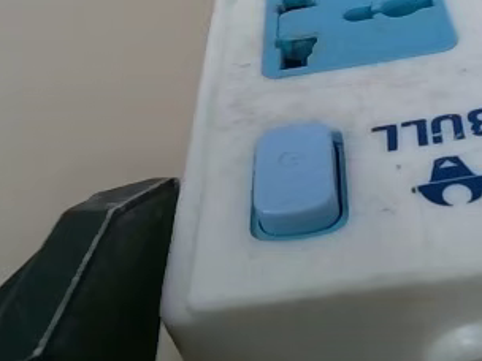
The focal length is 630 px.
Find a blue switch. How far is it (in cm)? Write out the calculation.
Location: (297, 174)
Edge pixels: (254, 183), (337, 177)
Size in pixels = sqrt((337 - 254)^2 + (183 - 177)^2) = 83 px
Physical size ≈ 1.1 cm
Depth = focal length * physical size / size in pixels = 630 * 1.1 / 83 = 8.3 cm
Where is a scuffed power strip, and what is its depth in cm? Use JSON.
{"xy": [395, 219], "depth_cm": 7.6}
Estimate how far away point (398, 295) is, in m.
0.071
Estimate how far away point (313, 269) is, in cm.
7.2
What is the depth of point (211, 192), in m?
0.084
